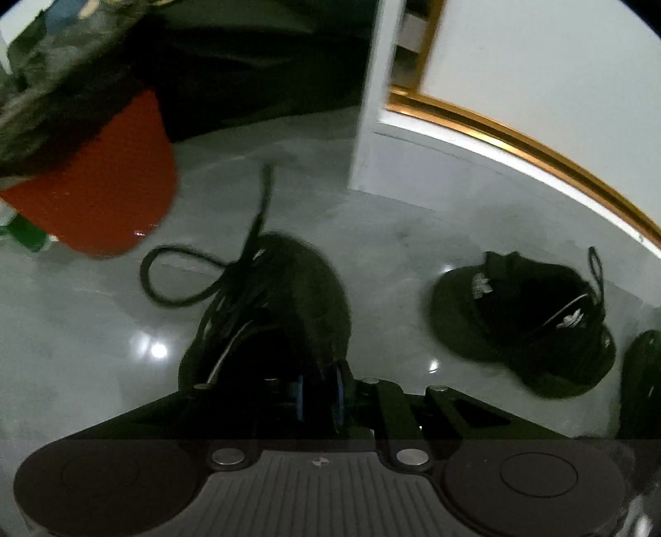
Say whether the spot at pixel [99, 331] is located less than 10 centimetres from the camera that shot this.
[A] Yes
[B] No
[B]
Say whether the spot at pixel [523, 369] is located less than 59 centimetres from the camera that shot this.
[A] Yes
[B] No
[A]
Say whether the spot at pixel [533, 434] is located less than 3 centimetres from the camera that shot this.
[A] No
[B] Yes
[A]
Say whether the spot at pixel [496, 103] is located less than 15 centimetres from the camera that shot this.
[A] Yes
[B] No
[B]
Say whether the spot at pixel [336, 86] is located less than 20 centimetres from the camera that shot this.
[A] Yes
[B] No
[B]
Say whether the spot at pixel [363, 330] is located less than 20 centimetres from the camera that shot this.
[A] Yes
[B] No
[B]
